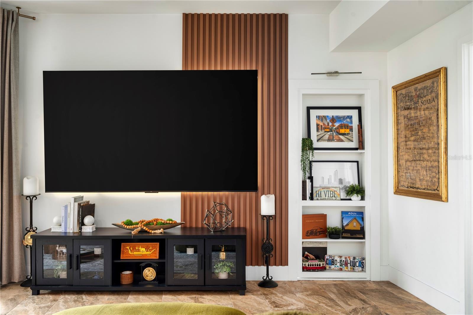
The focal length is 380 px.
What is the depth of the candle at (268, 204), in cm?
383.4
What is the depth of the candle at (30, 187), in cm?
384.1
